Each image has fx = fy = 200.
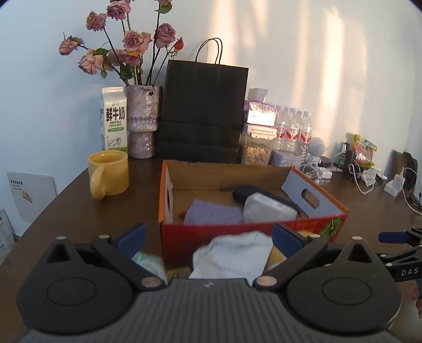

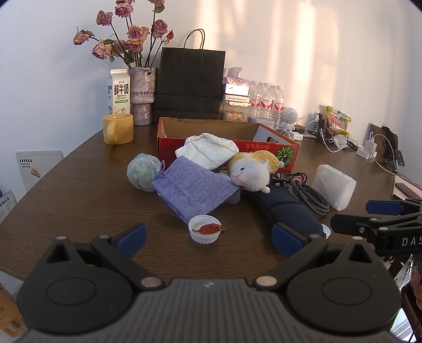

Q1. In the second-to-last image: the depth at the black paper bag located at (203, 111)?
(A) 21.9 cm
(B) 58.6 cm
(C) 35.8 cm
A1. (B)

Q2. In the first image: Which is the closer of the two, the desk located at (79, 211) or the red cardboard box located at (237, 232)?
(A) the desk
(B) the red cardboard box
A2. (B)

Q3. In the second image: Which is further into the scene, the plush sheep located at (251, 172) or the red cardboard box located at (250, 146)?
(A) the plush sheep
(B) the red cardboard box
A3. (B)

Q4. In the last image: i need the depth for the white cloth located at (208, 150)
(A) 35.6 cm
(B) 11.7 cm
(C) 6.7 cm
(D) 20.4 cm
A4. (A)

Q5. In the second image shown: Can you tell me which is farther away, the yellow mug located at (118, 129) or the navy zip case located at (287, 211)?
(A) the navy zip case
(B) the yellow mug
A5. (B)

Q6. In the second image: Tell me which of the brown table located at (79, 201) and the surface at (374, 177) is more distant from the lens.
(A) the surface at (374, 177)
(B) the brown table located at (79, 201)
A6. (A)

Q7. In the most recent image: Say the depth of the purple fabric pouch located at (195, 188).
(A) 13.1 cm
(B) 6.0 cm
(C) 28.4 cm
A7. (C)

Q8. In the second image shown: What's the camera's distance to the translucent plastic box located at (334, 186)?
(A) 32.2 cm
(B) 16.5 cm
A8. (A)

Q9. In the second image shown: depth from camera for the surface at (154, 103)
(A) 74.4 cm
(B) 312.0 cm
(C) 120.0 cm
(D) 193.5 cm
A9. (A)

